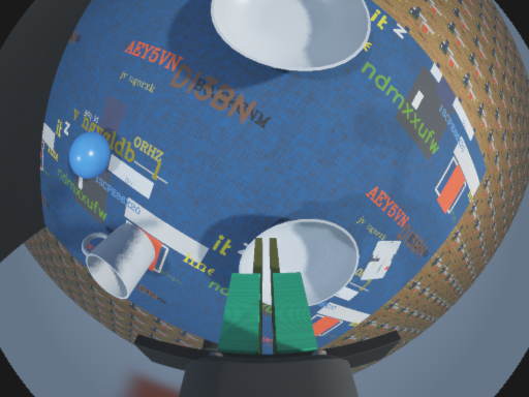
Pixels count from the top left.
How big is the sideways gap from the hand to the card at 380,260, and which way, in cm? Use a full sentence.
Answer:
Centering the tool tip on the card at 380,260 calls for a sideways translation of 20 cm right.
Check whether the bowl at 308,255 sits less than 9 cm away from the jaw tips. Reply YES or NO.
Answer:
NO.
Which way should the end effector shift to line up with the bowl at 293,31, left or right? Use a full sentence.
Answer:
In the photo, the bowl at 293,31 is found to the right of the gripper.
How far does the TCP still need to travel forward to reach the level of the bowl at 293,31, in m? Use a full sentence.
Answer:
Looking down the gripper's axis, the fingertips are behind the bowl at 293,31 by 0.09 m.
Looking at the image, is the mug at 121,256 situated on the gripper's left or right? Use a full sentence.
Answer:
To center on the mug at 121,256, the arm must translate left.
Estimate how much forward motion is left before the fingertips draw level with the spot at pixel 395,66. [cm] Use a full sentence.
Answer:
Along the gripper's pointing direction, the spot at pixel 395,66 lies ahead of the fingertips by 9 cm.
